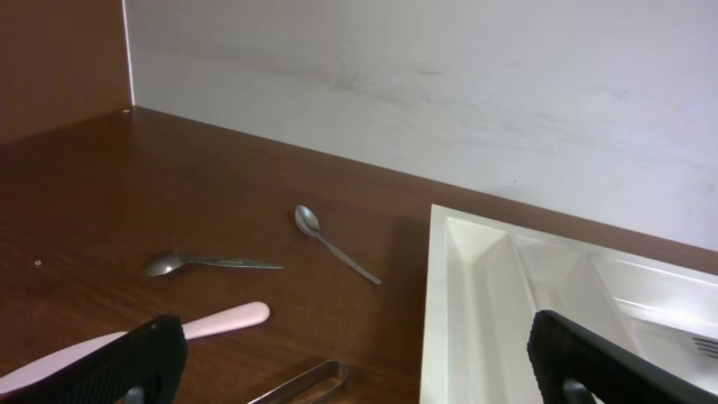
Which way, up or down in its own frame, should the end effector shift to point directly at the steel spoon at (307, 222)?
down
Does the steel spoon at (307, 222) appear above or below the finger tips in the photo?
above
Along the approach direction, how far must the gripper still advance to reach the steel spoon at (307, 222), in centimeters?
31.3 centimeters
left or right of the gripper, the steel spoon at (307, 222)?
left
